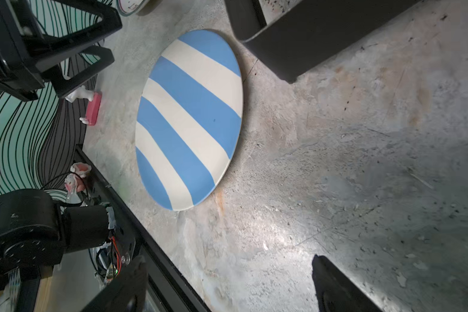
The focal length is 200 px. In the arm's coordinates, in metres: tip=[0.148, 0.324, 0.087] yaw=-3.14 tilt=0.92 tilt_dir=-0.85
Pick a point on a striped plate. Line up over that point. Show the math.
Striped plate: at (189, 119)
Spot straight below the gripper: (294, 238)
Gap right in the image: about -0.122 m
Gap up in the image: about 0.113 m
Image right, in the arm's axes = (cos(yaw), sin(yaw)) = (cos(-3.14), sin(-3.14)) = (-1.000, -0.002)
Image up, in the arm's axes = (-sin(yaw), cos(yaw)) = (0.002, -1.000)
Move = gap right * image right + gap up * image up = -0.122 * (-1.000, -0.002) + 0.113 * (0.002, -1.000) = (0.122, -0.113) m
New position = tip + move = (0.148, 0.324) + (0.122, -0.113) = (0.270, 0.211) m
Length of the move = sqrt(0.122^2 + (-0.113)^2) = 0.166 m
Lined up before moving (within 0.02 m)? 0.166 >= 0.02, so no
